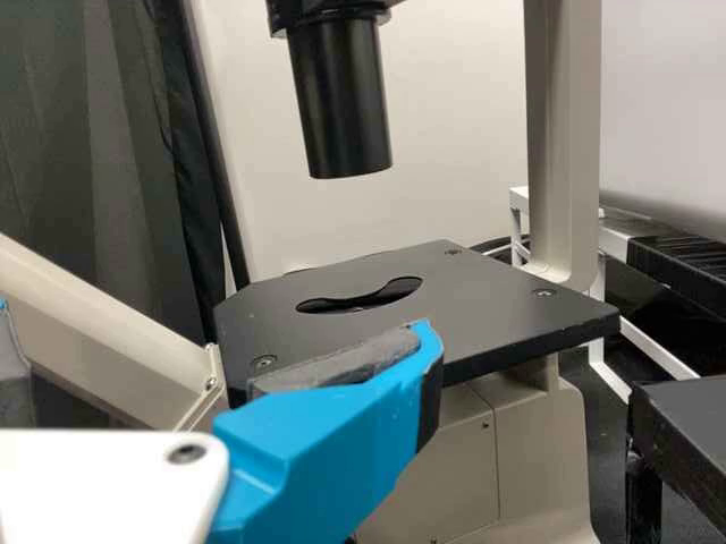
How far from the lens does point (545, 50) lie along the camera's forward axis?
10.79 inches

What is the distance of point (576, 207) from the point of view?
0.929ft

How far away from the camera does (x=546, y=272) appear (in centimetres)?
30.5

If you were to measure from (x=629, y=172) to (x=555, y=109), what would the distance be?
0.479 feet

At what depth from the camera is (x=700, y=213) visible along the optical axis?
0.323 m

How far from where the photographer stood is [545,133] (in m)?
0.286

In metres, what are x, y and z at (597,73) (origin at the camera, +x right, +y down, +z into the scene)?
(0.123, -0.101, 0.266)

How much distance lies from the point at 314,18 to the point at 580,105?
143 mm

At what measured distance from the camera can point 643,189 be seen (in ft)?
1.220

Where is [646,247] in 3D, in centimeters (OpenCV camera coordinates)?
(20.1, -1.4, 36.0)

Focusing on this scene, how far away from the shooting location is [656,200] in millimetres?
361

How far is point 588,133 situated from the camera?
0.273 m

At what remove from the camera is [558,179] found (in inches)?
11.28

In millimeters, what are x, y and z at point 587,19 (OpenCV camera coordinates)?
(115, -125, 259)
